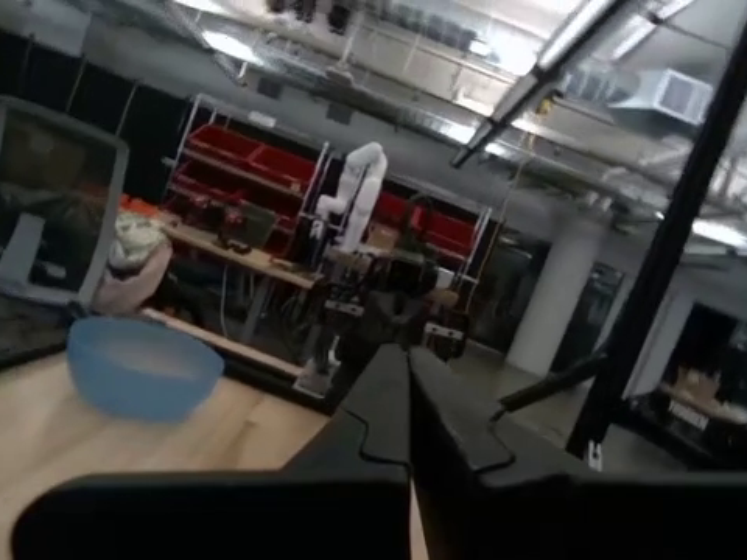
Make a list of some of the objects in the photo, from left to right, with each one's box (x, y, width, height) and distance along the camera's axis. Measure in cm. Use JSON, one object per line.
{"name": "blue bowl", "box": [67, 317, 157, 105], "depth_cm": 52.1}
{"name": "wooden workbench", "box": [157, 213, 159, 76], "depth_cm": 284.7}
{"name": "metal shelving rack", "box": [162, 95, 169, 157], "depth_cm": 384.5}
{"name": "red storage bin", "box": [171, 162, 59, 39], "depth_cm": 364.3}
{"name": "red storage bin", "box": [188, 124, 75, 42], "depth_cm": 368.6}
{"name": "red storage bin", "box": [249, 146, 65, 47], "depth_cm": 372.3}
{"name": "cardboard box", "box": [426, 288, 33, 22], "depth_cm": 65.3}

